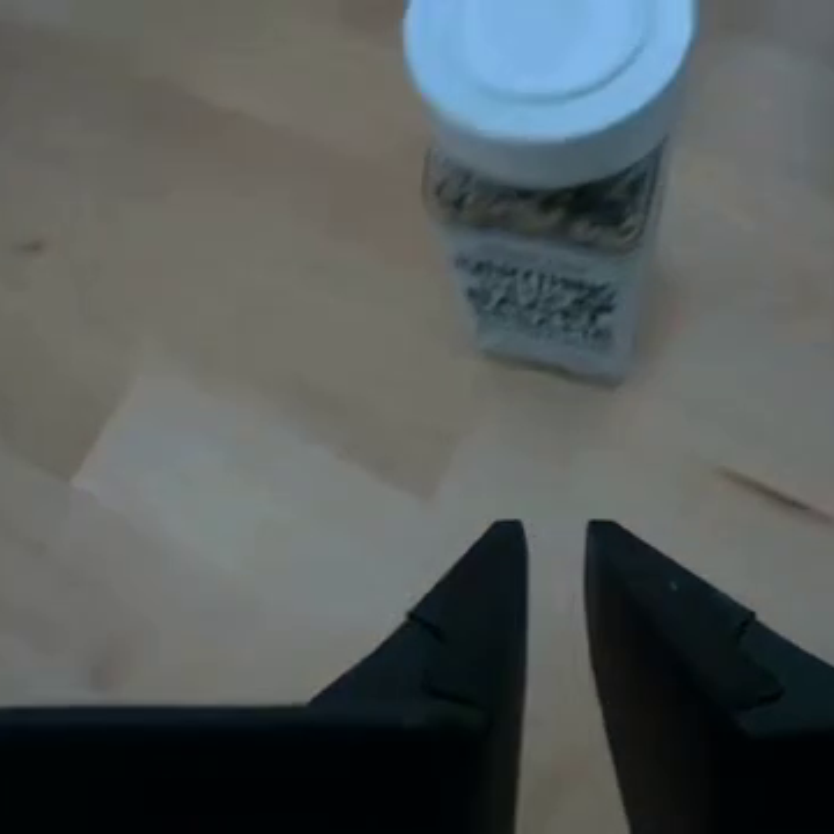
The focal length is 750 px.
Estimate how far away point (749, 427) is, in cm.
20.3
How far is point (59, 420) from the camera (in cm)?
22.9
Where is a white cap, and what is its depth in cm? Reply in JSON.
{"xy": [547, 77], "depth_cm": 12.1}
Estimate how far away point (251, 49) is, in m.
0.260
